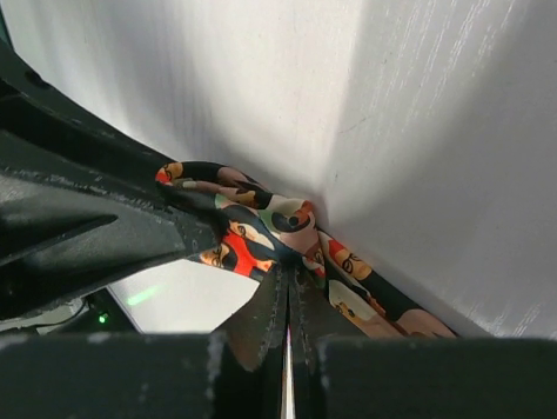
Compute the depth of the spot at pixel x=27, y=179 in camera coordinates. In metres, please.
roughly 0.138 metres
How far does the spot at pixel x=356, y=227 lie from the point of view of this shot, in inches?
roughly 5.4 inches
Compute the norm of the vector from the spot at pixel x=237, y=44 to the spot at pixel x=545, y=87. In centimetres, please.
roughly 9.4 centimetres
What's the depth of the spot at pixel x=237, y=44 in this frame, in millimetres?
roughly 142 millimetres
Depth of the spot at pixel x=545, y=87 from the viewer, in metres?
roughly 0.077 metres
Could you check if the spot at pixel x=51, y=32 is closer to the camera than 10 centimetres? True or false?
false
